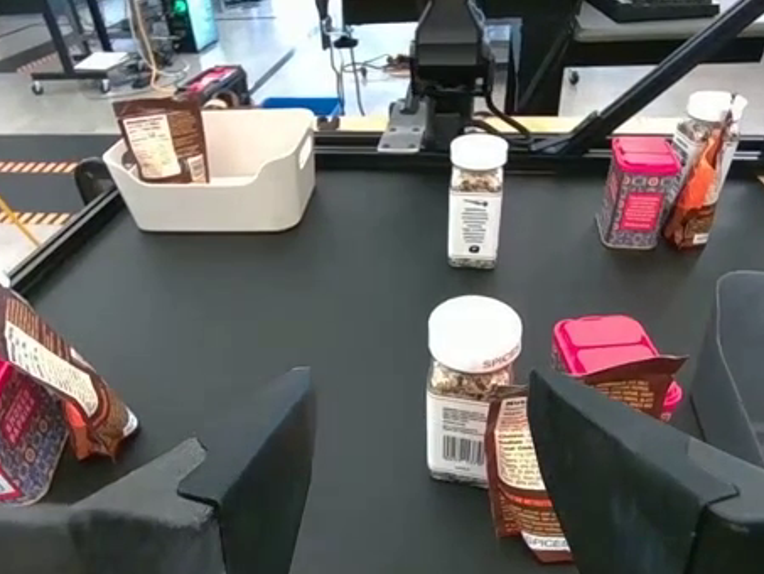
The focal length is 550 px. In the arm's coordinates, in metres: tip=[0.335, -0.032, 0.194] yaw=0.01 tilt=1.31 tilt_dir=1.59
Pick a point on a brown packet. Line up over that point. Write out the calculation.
Brown packet: at (19, 335)
Spot straight below the gripper: below the picture
Gap right in the picture ≈ -0.207 m
Gap up in the picture ≈ 0.159 m
Picture right, in the arm's axes = (cos(yaw), sin(yaw)) = (cos(0.01), sin(0.01)) = (1.000, 0.010)
Picture up, in the arm's axes = (-sin(yaw), cos(yaw)) = (-0.010, 1.000)
Move = gap right · picture right + gap up · picture up = -0.207 · (1.000, 0.010) + 0.159 · (-0.010, 1.000) = (-0.209, 0.157) m
Goal = tip + move = (0.335, -0.032) + (-0.209, 0.157) = (0.126, 0.125) m
Distance to move = √((-0.209)² + 0.157²) = 0.261 m
Lined up already (within 0.02 m)? 0.261 ≥ 0.02, so no
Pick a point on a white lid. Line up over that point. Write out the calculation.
White lid: at (476, 326)
Spot straight below the gripper: below the picture
Gap right in the picture ≈ 0.038 m
Gap up in the picture ≈ 0.134 m
Picture right, in the arm's axes = (cos(yaw), sin(yaw)) = (cos(0.01), sin(0.01)) = (1.000, 0.010)
Picture up, in the arm's axes = (-sin(yaw), cos(yaw)) = (-0.010, 1.000)
Move = gap right · picture right + gap up · picture up = 0.038 · (1.000, 0.010) + 0.134 · (-0.010, 1.000) = (0.037, 0.134) m
Goal = tip + move = (0.335, -0.032) + (0.037, 0.134) = (0.372, 0.102) m
Distance to move = √(0.037² + 0.134²) = 0.139 m
Lined up already (within 0.02 m)? 0.139 ≥ 0.02, so no
